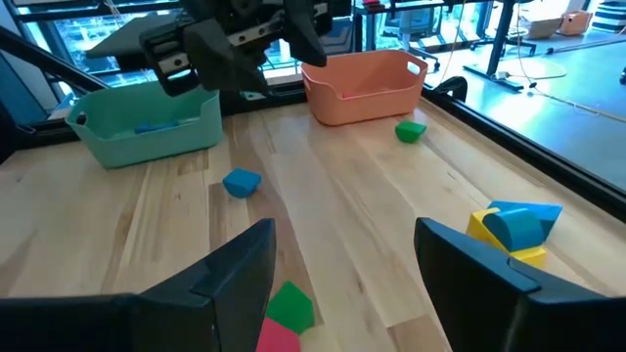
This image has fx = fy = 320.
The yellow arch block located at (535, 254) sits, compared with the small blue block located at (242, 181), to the right in the photo.
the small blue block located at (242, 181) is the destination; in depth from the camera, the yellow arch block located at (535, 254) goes farther
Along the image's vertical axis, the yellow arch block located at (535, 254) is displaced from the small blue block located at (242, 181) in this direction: down.
